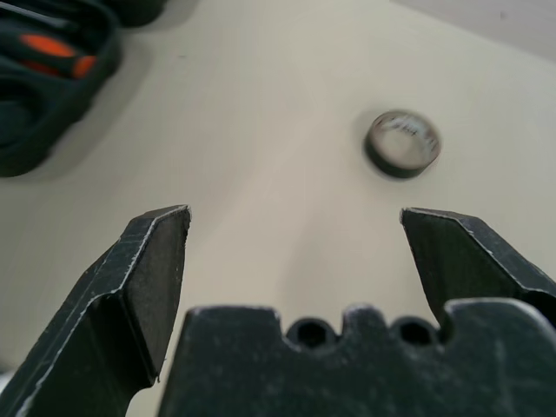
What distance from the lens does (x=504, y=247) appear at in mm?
68

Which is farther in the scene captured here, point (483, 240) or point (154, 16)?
point (154, 16)

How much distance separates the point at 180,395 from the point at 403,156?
0.799 feet

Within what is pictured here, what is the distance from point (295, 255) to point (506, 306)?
0.169m

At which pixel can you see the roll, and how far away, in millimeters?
[403, 143], 257 millimeters

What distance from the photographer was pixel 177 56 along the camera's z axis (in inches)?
10.75

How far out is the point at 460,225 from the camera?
2.92 inches

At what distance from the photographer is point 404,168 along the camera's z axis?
0.821 feet

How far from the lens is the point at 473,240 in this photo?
7.0cm

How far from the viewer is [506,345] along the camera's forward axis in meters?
0.048

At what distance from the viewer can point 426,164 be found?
0.248 m

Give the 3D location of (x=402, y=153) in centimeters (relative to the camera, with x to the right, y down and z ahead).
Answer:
(9.2, -3.9, 25.4)

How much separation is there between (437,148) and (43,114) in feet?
0.885

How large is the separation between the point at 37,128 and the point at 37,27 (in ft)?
0.304

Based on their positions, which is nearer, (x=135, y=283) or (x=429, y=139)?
(x=135, y=283)

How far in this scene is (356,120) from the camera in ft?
0.902

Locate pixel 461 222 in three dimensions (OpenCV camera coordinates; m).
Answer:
(0.040, 0.004, 0.075)

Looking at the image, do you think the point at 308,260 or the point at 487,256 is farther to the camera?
the point at 308,260
